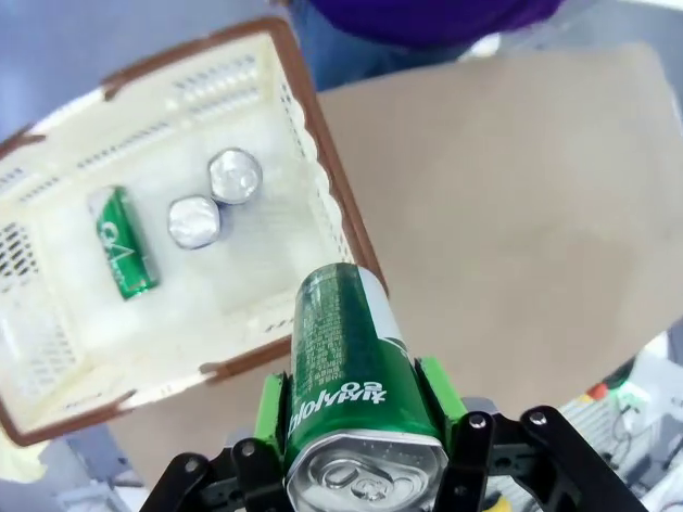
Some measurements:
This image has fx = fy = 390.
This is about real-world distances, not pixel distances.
* **measured distance pixel (565, 404) to pixel (125, 59):** 1630 mm
* **pixel (125, 59) vs pixel (490, 131) nearer camera:** pixel (490, 131)
* **range to pixel (565, 404):** 628 mm
